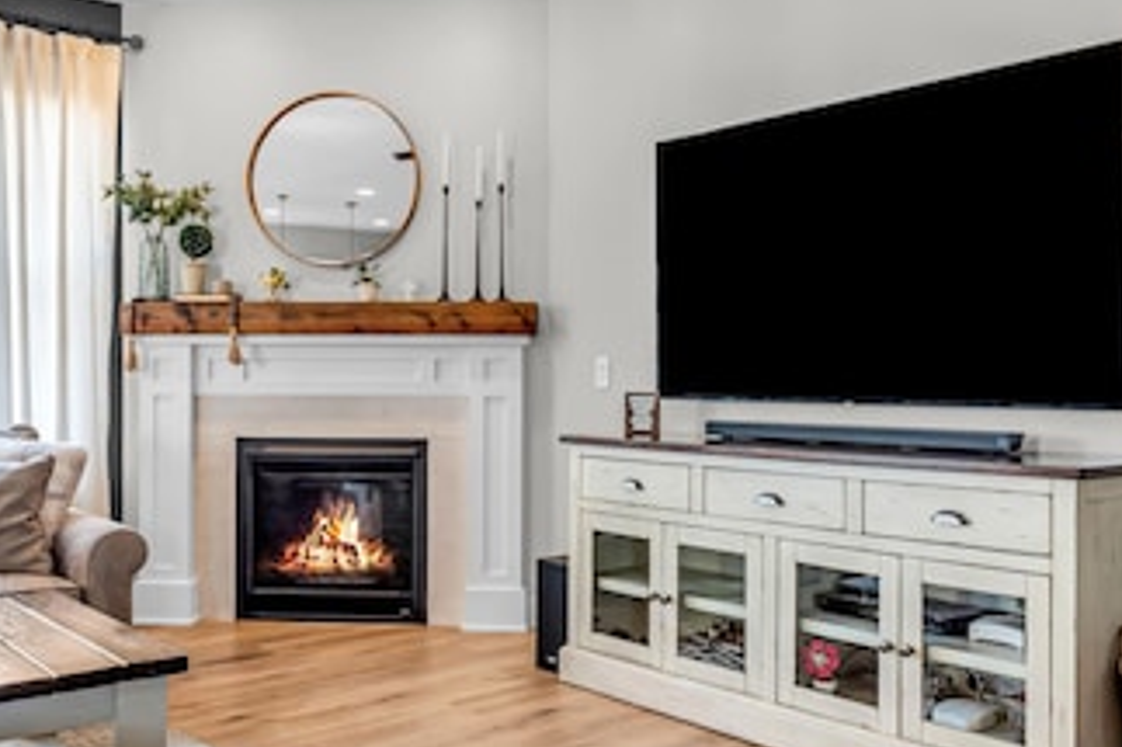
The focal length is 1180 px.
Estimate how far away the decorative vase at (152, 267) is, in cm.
491.4
